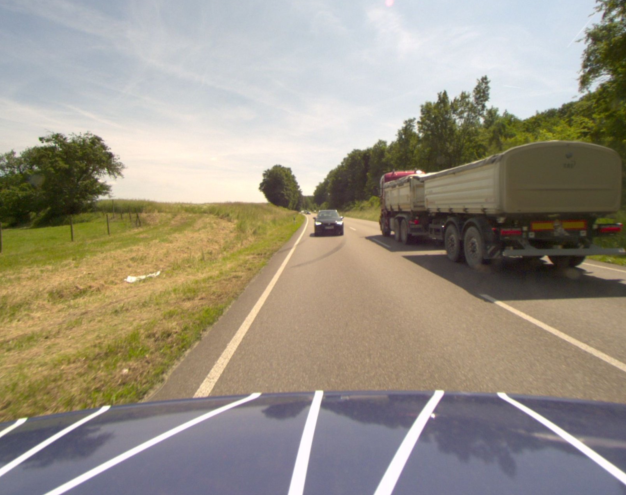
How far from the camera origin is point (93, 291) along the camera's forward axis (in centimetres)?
934

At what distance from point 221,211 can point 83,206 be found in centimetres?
1947

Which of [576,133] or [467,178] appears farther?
[576,133]

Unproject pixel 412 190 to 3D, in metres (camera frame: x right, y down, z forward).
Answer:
(3.75, -2.15, 13.07)

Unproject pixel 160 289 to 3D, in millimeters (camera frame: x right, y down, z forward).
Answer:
(-3760, 998, 9015)

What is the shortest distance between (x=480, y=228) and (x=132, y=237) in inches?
747

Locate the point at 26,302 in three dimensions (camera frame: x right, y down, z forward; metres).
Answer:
(-6.23, 1.16, 8.03)

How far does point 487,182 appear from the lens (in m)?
7.16

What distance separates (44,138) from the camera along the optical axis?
122 ft

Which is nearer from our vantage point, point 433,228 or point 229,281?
point 229,281

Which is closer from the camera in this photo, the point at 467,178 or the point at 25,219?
the point at 467,178

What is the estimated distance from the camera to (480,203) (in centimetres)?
755

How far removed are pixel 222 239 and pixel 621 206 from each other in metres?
19.6

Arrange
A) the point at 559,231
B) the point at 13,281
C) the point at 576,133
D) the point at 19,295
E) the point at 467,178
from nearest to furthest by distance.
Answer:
the point at 559,231, the point at 467,178, the point at 19,295, the point at 13,281, the point at 576,133

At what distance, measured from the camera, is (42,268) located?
11.6 meters

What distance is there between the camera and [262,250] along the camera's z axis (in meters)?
14.2

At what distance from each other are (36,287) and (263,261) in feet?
20.1

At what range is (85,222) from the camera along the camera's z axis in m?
35.5

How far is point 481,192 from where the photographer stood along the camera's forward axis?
24.5ft

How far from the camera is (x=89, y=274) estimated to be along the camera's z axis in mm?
11206

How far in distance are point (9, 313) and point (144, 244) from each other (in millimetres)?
10782

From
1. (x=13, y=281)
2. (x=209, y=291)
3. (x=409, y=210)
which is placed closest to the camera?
(x=209, y=291)

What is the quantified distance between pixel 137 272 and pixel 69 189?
3497 cm
